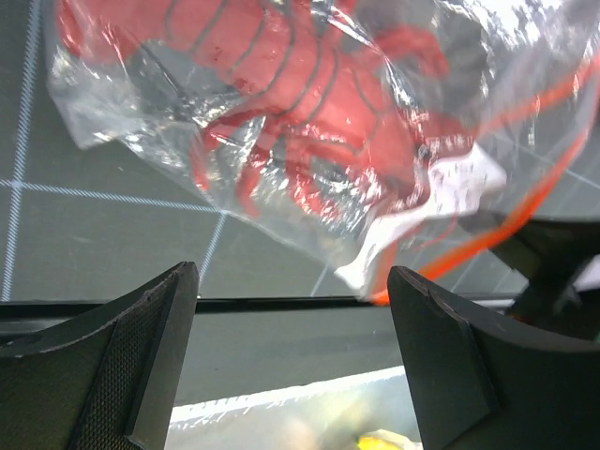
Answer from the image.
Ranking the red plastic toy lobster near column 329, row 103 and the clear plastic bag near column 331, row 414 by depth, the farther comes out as the clear plastic bag.
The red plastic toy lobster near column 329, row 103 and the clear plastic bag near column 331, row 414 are 0.41 m apart.
